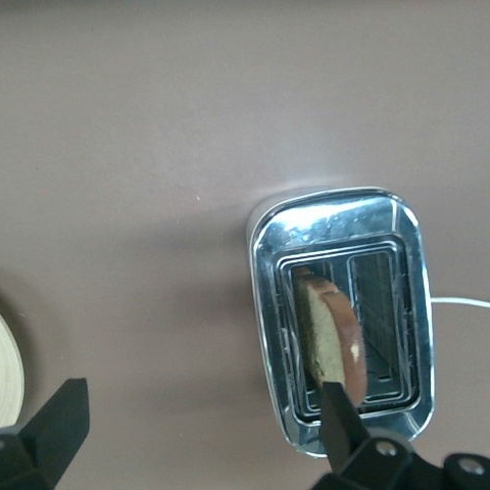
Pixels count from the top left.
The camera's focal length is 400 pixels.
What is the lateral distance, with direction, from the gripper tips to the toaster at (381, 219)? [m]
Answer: The off-center distance of the toaster at (381, 219) from the gripper centerline is 0.138 meters to the right.
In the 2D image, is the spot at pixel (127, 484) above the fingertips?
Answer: No.
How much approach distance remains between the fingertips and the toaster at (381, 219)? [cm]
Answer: Only counting the approach direction, the toaster at (381, 219) is forward of the fingertip plane by 18.4 centimeters.
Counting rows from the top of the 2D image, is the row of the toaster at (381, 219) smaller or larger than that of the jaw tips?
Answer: The row number is smaller for the toaster at (381, 219).
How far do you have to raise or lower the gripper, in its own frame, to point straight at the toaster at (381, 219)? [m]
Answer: The up/down offset of the toaster at (381, 219) from the tool axis, in the end effector's frame, is 0.062 meters up.
